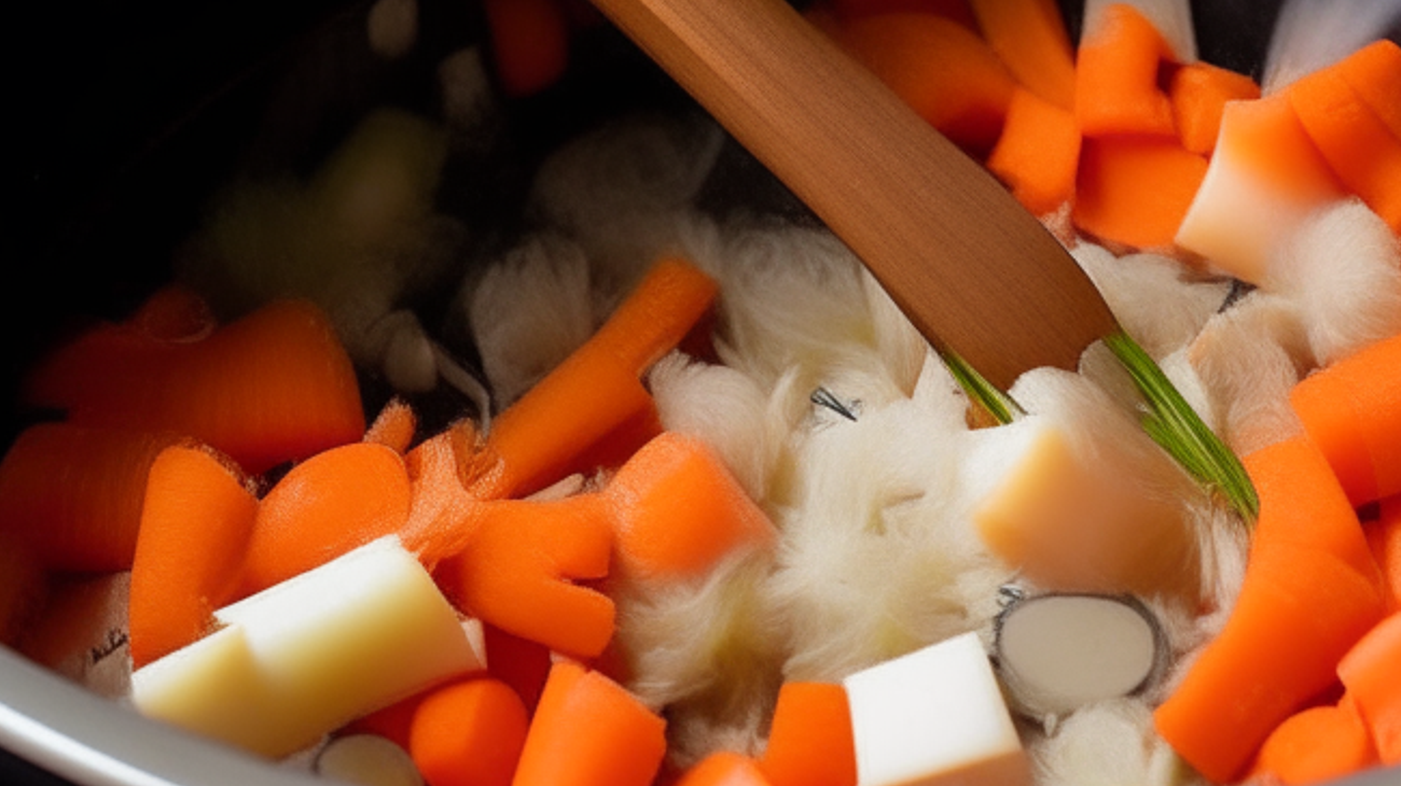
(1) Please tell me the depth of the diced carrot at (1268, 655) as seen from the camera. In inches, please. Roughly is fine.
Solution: 13 in.
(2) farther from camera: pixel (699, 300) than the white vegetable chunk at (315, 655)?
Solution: Yes.
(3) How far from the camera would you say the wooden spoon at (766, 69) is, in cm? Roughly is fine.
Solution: 34 cm.
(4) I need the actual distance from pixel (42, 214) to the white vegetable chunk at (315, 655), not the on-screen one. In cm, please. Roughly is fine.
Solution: 7 cm.
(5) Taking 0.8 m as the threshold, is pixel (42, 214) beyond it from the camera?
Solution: No.
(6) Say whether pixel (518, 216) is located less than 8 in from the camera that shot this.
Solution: No.
